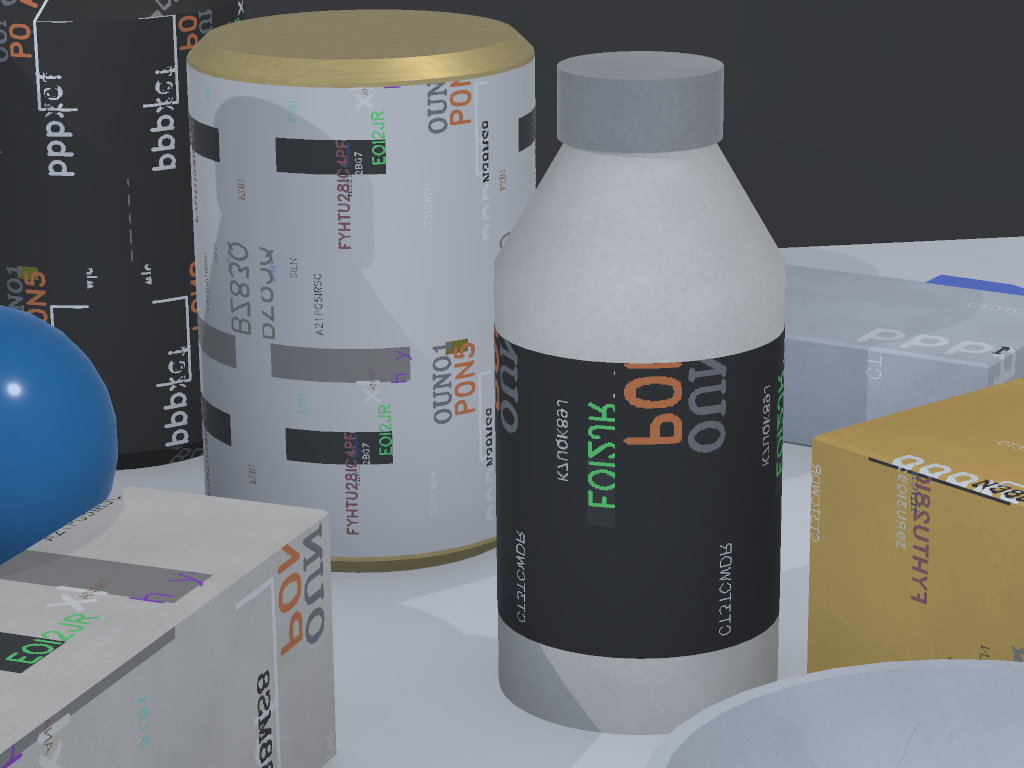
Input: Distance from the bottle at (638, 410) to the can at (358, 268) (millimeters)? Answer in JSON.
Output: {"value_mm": 98}
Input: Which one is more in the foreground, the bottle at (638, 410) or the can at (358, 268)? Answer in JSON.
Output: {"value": "bottle"}
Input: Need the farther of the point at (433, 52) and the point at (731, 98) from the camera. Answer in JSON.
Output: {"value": "point at (731, 98)"}
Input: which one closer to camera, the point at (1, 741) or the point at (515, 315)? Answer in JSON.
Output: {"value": "point at (1, 741)"}
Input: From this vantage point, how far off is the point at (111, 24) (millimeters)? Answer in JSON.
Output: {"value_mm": 615}
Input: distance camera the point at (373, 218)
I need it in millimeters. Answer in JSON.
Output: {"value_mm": 556}
